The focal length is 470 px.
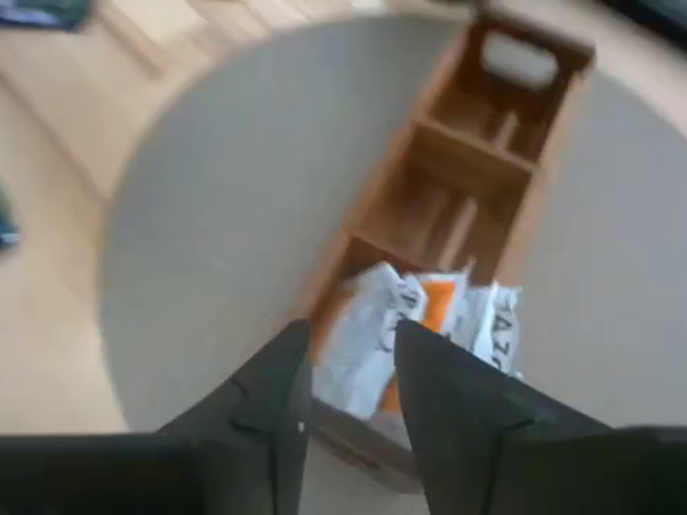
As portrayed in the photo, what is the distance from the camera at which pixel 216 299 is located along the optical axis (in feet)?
0.79

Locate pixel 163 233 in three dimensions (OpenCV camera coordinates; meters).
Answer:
(-0.101, -0.013, 0.253)

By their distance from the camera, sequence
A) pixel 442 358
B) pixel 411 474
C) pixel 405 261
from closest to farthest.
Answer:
pixel 442 358, pixel 411 474, pixel 405 261

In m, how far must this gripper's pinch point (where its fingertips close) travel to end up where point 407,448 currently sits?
0.06

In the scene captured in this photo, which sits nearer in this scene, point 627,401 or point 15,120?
point 627,401

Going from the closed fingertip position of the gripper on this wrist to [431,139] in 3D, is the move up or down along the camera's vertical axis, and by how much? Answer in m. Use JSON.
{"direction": "up", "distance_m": 0.081}

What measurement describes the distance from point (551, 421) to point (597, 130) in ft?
1.03

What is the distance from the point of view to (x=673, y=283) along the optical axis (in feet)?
0.90

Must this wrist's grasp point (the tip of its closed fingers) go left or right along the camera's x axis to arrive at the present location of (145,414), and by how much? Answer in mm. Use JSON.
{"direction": "left", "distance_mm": 97}

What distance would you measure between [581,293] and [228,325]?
19.4cm

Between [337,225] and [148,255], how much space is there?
0.348 feet

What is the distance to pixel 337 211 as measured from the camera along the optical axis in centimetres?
27.2

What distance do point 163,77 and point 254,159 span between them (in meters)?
0.09

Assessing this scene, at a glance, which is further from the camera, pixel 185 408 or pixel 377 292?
pixel 185 408

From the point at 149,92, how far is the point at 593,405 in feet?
1.04

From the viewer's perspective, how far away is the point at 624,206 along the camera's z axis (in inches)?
11.64

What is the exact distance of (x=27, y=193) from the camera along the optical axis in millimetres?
255

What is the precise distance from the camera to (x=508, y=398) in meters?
0.07

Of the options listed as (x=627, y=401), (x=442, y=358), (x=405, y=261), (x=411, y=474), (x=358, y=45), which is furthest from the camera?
(x=358, y=45)

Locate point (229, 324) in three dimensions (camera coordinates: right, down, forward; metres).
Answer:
(-0.059, 0.034, 0.235)

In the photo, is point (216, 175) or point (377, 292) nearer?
point (377, 292)

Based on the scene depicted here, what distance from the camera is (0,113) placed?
277 millimetres

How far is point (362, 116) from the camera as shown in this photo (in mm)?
306

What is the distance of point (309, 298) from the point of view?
0.20 meters

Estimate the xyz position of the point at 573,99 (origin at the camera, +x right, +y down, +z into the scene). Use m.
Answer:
(0.126, -0.087, 0.263)

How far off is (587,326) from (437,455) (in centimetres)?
20.9

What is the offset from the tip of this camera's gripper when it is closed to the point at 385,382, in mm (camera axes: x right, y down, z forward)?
(10, 22, 46)
